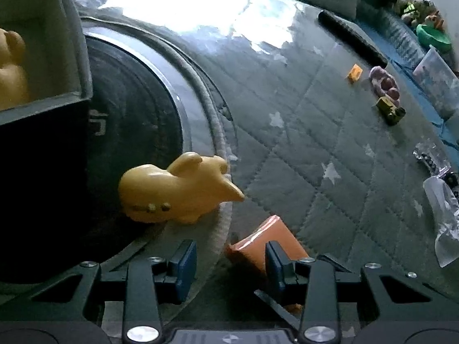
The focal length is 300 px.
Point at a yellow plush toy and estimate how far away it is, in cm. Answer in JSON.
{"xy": [189, 189], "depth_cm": 16.7}
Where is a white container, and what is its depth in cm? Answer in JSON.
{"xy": [441, 86], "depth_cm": 143.2}
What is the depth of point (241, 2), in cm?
40.1
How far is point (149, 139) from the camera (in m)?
0.213
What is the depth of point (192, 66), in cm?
27.2
